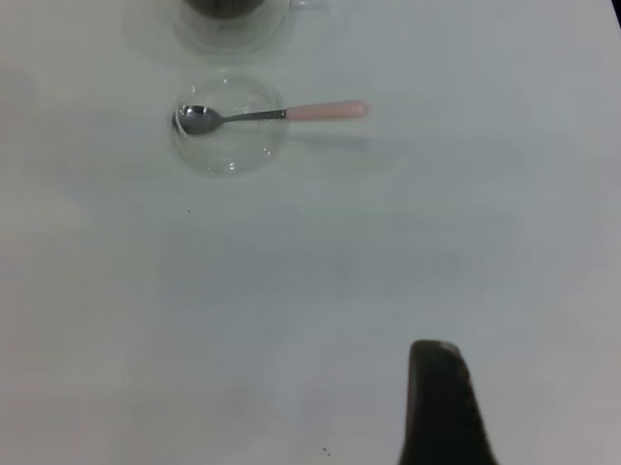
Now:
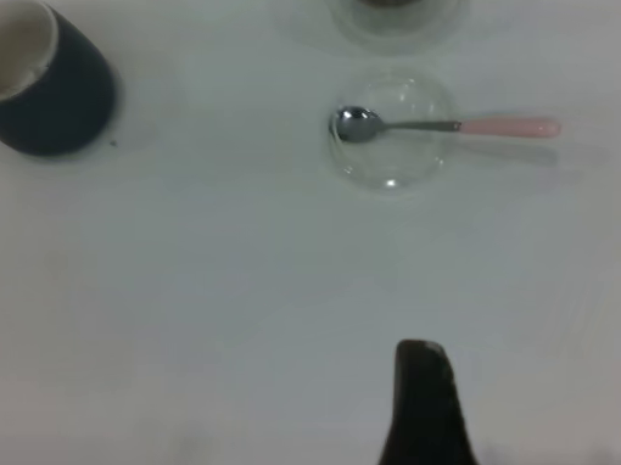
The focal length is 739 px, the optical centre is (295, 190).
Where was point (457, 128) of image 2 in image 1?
[284, 115]
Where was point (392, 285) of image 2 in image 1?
[232, 252]
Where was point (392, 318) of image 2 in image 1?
[233, 280]
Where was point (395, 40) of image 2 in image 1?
[230, 52]
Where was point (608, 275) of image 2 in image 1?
[414, 232]
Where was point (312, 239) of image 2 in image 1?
[158, 218]
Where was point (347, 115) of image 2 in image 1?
[189, 110]
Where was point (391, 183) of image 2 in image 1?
[231, 168]
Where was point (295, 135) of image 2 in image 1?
[141, 131]
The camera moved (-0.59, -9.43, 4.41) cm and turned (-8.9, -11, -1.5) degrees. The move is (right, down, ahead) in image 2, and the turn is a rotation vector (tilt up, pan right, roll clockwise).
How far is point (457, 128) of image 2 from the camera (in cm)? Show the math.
In image 1: (284, 115)
Lens distortion: small
Without the rotation = (284, 115) rotated by (8.9, 11, 1.5) degrees = (433, -5)
Disparity in y = -5 - 128 = -133 px
Pixels from centre = -5 - 190 = -195 px
Depth = (focal length * move down - pixels from centre * move ahead) / disparity = (739 * (-9.43) - (-195) * 4.41) / (-133) = (-6968.77 - (-859.95)) / (-133) = -6108.82 / (-133) = 45.9 cm
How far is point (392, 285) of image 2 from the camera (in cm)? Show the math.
In image 1: (232, 252)
Lens distortion: small
Without the rotation = (232, 252) rotated by (8.9, 11, 1.5) degrees = (375, 137)
Disparity in y = 137 - 285 = -148 px
Pixels from centre = 137 - 190 = -53 px
Depth = (focal length * move down - pixels from centre * move ahead) / disparity = (739 * (-9.43) - (-53) * 4.41) / (-148) = (-6968.77 - (-233.73)) / (-148) = -6735.04 / (-148) = 45.5 cm
